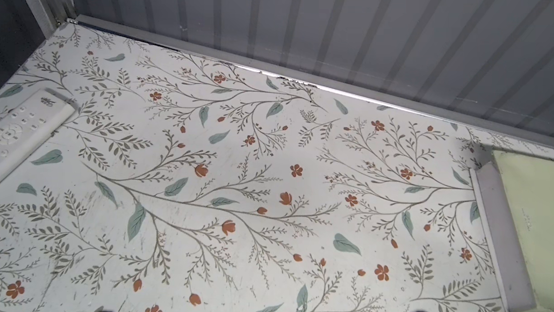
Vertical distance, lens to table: 321 mm
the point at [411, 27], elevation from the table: 91 mm
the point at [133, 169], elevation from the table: 0 mm
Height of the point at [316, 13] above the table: 77 mm
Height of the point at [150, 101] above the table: 0 mm
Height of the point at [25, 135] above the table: 17 mm
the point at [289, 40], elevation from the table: 25 mm
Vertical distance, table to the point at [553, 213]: 43 mm
